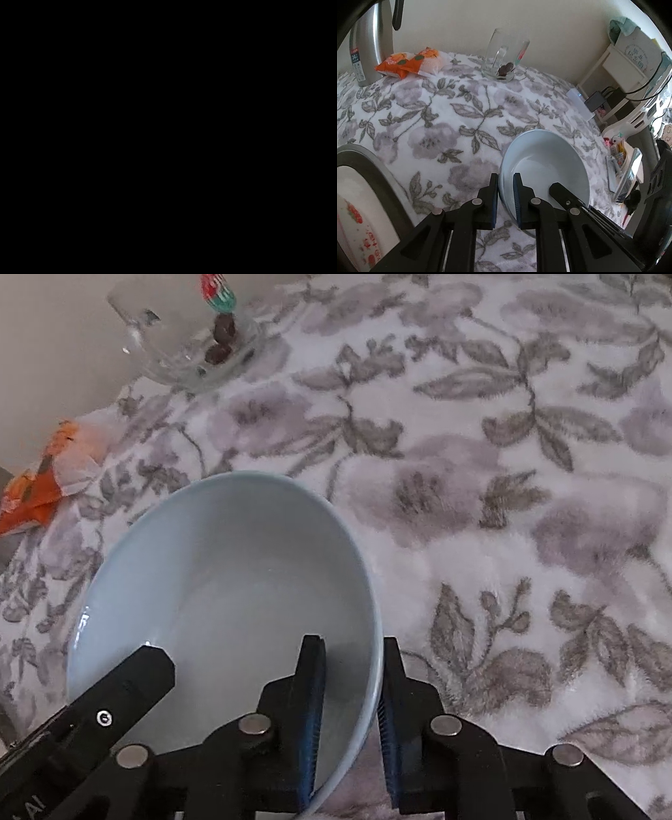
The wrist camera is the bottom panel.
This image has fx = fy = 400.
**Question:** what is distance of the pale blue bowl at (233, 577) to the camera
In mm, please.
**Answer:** Approximately 147 mm.

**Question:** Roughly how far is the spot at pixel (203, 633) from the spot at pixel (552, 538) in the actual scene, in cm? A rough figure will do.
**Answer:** Approximately 14 cm.

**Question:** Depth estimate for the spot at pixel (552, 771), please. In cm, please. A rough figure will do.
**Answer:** Approximately 6 cm.

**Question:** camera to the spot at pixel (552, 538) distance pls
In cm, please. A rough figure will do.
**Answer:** Approximately 15 cm.

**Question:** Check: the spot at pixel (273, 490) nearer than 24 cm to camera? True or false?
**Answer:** True.

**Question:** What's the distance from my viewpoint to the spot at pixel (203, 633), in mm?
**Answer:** Approximately 145 mm.

